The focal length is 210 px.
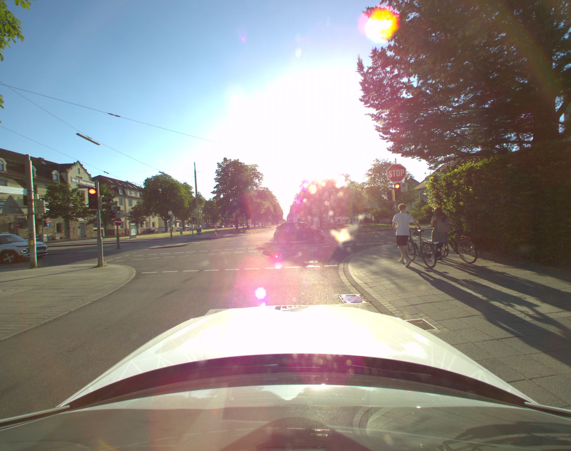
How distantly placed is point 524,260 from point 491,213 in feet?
4.51

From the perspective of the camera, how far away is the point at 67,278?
6.35 meters

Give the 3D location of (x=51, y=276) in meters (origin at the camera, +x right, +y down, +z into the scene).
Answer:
(-7.44, 1.61, 6.67)

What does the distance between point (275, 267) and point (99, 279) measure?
523cm

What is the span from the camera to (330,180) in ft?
110

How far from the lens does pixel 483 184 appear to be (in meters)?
6.02

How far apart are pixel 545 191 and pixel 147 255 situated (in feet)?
50.7

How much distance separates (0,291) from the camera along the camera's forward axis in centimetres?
506

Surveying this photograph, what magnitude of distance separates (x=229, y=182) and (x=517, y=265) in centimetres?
3606

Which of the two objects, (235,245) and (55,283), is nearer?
(55,283)

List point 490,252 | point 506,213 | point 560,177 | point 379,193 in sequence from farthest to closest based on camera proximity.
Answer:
point 379,193 → point 490,252 → point 506,213 → point 560,177

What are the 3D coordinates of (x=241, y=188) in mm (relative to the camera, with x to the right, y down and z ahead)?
(-9477, -6979, 41982)

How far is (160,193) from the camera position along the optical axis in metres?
55.7

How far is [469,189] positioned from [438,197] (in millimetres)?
2018

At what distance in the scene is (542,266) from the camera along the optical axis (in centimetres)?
512

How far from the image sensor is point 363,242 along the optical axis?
526 inches

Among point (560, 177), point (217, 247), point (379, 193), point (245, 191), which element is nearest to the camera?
point (560, 177)

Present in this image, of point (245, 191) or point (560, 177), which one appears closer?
point (560, 177)

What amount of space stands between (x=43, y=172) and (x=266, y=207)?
154 feet

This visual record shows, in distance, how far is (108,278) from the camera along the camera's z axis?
6322mm

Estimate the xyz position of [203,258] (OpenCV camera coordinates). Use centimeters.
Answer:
(-395, 157, 980)

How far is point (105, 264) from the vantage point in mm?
8722
